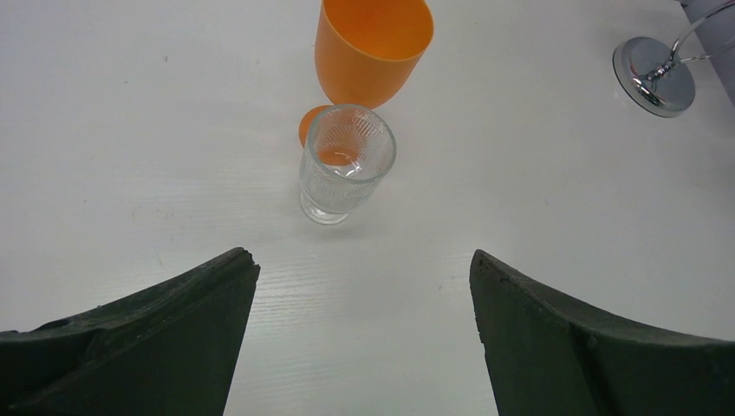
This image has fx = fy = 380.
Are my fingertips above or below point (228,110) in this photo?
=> The fingertips appear below point (228,110) in the photo.
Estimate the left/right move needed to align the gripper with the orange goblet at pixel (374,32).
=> For the orange goblet at pixel (374,32): 0.3 cm to the right.
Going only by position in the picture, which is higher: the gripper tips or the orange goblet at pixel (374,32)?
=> In the picture, the orange goblet at pixel (374,32) appears higher than the gripper tips.
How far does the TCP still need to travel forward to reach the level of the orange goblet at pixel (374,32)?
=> Estimated 22.4 cm.
